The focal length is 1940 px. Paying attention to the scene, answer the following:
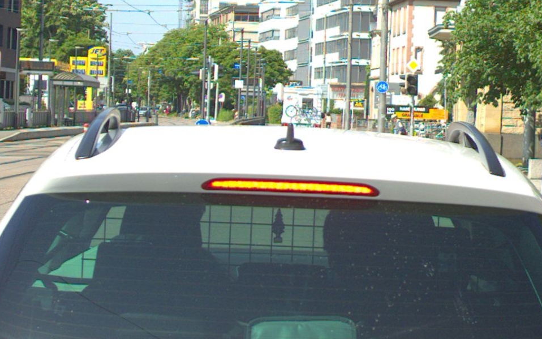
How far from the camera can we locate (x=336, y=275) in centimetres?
364

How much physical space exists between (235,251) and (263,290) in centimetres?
10

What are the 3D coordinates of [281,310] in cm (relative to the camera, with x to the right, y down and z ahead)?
(2, 27, 381)

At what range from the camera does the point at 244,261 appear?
3.86m

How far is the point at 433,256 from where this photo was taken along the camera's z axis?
12.5 feet

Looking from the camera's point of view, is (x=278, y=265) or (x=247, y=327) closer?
(x=247, y=327)

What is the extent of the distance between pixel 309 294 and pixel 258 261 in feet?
0.40

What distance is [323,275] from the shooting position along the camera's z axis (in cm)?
369

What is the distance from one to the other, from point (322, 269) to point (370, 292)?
0.23 metres

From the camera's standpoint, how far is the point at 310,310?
12.7 ft

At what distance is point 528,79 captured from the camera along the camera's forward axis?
170ft

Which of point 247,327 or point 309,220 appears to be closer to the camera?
point 247,327

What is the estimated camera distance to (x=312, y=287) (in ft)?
12.6

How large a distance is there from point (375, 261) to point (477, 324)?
0.80 feet

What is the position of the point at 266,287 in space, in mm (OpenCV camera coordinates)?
(-9, 230, 3822)

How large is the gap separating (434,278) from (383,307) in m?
0.13

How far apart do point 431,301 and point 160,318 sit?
21.4 inches

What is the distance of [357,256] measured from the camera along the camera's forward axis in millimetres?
3807

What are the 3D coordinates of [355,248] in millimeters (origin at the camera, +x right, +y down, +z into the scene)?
(169, 158, 3871)

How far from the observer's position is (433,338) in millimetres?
3809
